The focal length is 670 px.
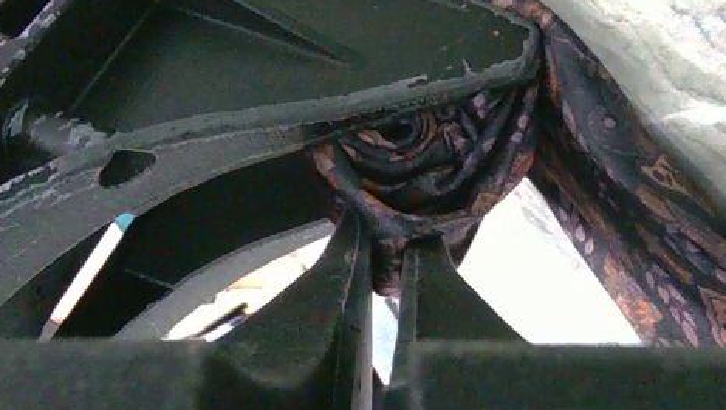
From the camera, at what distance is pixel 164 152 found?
0.11 metres

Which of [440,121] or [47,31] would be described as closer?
[47,31]

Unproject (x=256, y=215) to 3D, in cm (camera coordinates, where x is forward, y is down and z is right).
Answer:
(16.8, 0.2, -2.6)

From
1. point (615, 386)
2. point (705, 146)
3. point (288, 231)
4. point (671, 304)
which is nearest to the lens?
point (615, 386)

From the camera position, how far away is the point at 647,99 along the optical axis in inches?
4.63

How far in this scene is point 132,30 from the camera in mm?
131

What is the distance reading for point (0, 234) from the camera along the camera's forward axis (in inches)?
4.24

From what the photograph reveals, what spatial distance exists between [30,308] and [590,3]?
0.433 feet

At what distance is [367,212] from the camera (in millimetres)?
137

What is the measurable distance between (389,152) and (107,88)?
0.181ft

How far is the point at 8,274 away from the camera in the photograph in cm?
11.6

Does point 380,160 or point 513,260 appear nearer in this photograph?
point 380,160

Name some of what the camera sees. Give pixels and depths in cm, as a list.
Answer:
- roll (434, 146): 14.1 cm
- unrolled strip (683, 268): 12.5 cm

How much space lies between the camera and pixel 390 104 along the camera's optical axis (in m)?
0.12

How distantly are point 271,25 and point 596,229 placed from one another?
0.265 feet

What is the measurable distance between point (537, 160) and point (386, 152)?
3.8cm

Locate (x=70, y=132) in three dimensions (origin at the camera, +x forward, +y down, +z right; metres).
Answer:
(0.111, -0.012, -0.047)

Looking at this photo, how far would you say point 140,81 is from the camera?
0.13m
